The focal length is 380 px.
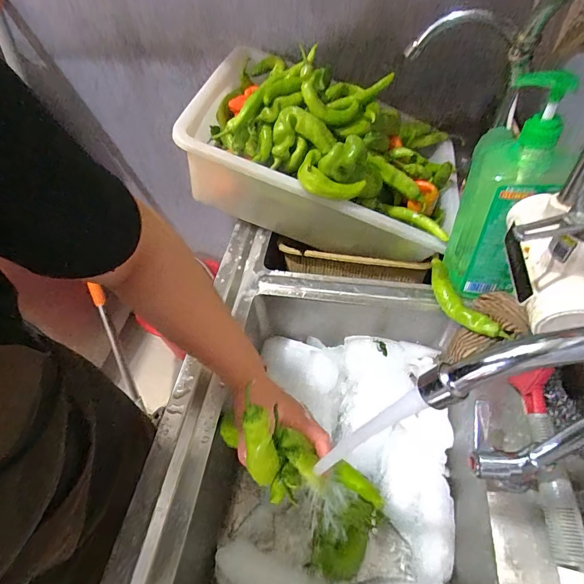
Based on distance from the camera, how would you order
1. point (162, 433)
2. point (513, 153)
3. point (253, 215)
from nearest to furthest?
point (513, 153) → point (162, 433) → point (253, 215)

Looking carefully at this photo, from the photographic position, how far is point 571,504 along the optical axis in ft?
1.22

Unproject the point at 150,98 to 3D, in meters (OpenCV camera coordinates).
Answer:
(-0.379, -0.521, 0.989)

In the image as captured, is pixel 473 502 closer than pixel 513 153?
No

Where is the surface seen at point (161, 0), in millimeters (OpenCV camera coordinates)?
(-304, -681, 854)

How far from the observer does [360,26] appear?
81.1 centimetres

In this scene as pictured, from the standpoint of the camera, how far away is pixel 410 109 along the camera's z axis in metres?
0.81

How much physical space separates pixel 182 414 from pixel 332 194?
0.36 meters

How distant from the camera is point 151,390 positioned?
47.24 inches

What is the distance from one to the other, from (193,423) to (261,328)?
196 mm

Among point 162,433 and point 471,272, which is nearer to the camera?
point 162,433

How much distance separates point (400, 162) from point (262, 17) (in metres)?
0.75

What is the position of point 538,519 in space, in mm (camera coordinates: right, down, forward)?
(251, 231, 401)

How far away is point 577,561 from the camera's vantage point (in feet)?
1.16

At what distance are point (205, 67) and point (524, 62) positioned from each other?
0.78 meters

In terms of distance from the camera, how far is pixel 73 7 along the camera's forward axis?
88.1 centimetres

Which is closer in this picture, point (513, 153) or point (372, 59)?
point (513, 153)

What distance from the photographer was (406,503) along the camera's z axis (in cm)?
53.1

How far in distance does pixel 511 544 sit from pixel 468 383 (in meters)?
0.29

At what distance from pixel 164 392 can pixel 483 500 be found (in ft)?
3.21

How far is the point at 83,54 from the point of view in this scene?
94.2cm

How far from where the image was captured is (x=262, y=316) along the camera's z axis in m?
0.61

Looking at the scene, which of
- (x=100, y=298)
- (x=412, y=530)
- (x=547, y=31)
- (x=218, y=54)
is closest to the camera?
(x=547, y=31)
